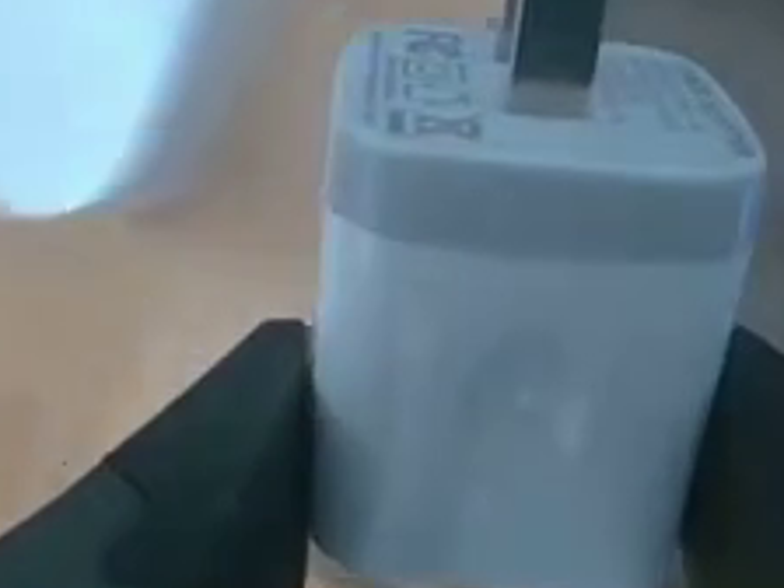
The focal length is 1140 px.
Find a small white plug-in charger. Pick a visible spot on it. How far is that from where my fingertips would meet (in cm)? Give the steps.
Where the fingertips would meet: at (455, 389), depth ~ 10.9 cm
Small white plug-in charger: at (544, 180), depth ~ 8.1 cm
Forward = object depth - fingertip depth = 8.1 - 10.9 = -2.8 cm
Right of the fingertips ~ 0.4 cm
Down from the fingertips ~ -2.0 cm
Straight-line distance = sqrt(forward**2 + right**2 + down**2) = sqrt((-2.8)**2 + 0.4**2 + (-2.0)**2) = 3.5 cm
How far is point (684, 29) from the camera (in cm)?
31.4
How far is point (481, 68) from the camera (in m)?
0.095
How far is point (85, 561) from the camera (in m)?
0.063
